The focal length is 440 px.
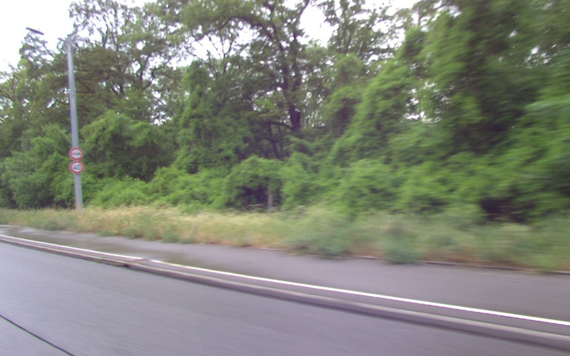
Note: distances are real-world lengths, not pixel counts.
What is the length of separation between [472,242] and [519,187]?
11.9 ft

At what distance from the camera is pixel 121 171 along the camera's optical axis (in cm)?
2978

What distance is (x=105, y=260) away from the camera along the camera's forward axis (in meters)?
11.0

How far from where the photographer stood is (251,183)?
19445mm

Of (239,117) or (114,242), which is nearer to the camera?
(114,242)

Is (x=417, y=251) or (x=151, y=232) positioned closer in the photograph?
(x=417, y=251)

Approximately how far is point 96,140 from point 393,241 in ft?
84.4

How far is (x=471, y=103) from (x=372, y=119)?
681 centimetres

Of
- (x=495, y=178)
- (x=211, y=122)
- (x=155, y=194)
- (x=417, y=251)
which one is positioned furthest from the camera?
(x=211, y=122)

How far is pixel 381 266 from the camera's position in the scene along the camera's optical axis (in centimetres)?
811

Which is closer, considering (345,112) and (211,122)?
(345,112)

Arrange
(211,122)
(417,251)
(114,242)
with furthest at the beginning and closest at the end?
(211,122) > (114,242) > (417,251)

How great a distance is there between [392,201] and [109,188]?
18218 mm

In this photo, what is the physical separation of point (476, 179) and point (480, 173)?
0.32 m

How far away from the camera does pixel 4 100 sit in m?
55.1

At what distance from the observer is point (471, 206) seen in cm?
988

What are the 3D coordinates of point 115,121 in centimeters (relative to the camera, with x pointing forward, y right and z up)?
(2894, -1093, 354)

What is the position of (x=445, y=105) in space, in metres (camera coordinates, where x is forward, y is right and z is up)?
(13.16, 4.85, 2.13)

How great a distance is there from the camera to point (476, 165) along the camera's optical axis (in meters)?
11.0

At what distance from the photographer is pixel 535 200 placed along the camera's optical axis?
10.2 meters

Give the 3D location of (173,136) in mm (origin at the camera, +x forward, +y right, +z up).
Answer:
(31090, -7703, 2792)

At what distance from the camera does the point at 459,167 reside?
39.4 ft

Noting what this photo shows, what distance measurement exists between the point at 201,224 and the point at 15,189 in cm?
2617
